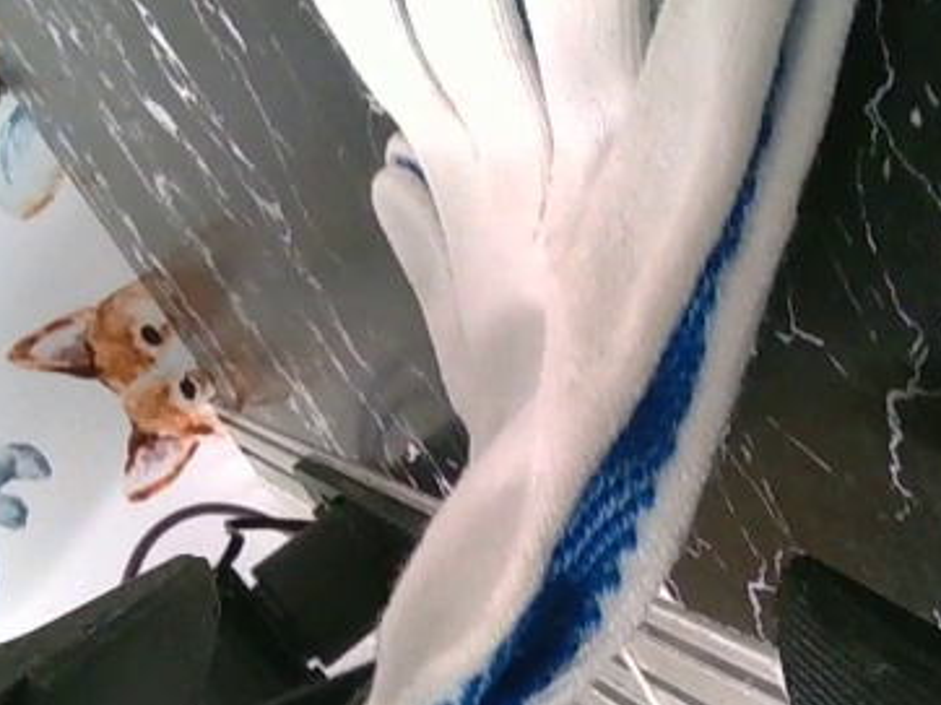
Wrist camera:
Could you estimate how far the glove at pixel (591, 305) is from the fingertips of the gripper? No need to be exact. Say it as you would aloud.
Five centimetres.
